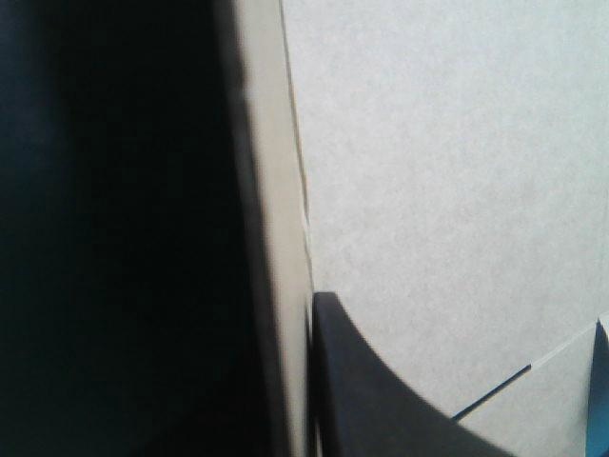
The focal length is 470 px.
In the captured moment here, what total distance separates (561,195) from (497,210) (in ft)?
0.15

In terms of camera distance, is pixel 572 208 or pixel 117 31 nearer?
pixel 117 31

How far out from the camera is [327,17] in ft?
0.43

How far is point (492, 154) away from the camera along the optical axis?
181 millimetres

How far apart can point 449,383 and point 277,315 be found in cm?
12.8

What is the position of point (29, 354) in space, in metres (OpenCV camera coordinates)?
(-0.062, 0.034, 0.109)

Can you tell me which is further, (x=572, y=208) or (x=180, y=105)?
(x=572, y=208)

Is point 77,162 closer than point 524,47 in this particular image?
Yes

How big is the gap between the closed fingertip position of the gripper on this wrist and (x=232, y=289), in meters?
0.02

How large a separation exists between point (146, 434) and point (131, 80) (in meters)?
0.09

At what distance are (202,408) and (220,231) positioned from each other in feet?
0.19

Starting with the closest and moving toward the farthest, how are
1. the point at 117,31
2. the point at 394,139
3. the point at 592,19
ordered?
the point at 117,31
the point at 394,139
the point at 592,19

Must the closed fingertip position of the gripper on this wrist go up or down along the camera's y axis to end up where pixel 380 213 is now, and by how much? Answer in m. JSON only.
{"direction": "up", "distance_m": 0.029}

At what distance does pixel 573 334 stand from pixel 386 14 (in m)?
0.20

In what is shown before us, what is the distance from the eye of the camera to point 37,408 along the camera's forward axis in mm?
112

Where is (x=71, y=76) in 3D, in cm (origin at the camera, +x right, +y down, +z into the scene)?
(-4.8, -2.7, 10.0)

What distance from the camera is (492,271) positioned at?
0.648 feet

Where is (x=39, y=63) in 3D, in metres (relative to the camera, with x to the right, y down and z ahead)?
(-0.053, -0.029, 0.097)

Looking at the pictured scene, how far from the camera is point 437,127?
162mm

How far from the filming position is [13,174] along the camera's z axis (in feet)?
0.33

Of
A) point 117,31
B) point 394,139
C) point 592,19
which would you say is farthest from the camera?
point 592,19

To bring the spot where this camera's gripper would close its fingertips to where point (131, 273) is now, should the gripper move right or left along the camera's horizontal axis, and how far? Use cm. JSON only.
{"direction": "left", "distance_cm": 4.3}

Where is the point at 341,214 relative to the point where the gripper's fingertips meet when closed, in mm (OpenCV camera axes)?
(11, -28, 29)

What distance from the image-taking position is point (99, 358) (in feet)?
0.38

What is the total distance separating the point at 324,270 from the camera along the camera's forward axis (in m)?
0.15

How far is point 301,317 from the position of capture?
0.338 ft

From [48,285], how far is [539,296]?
20.5cm
